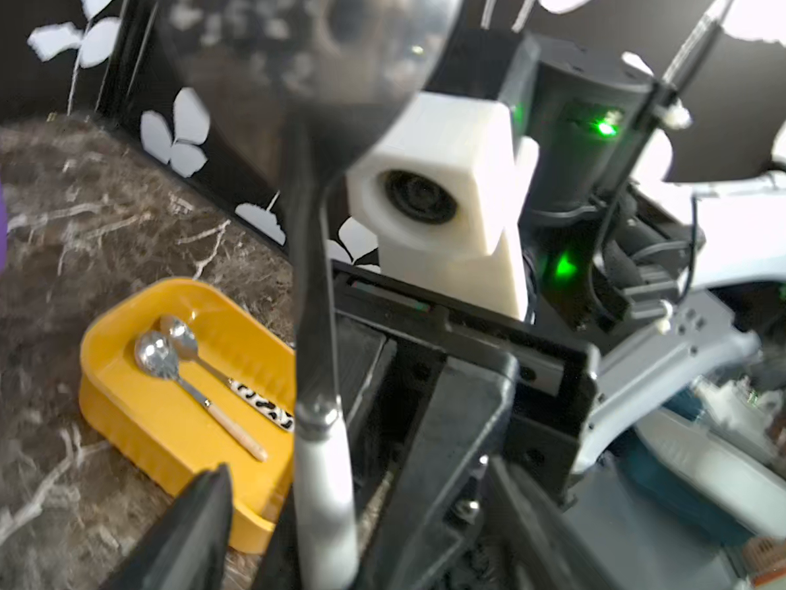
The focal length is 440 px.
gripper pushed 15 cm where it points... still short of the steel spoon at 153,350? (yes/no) yes
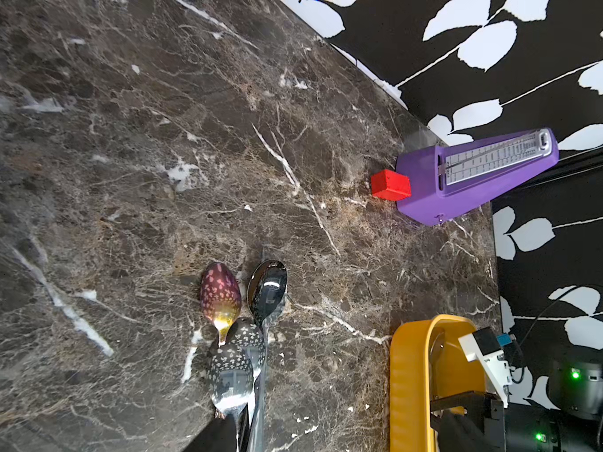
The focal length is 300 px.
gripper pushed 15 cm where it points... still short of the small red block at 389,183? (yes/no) yes
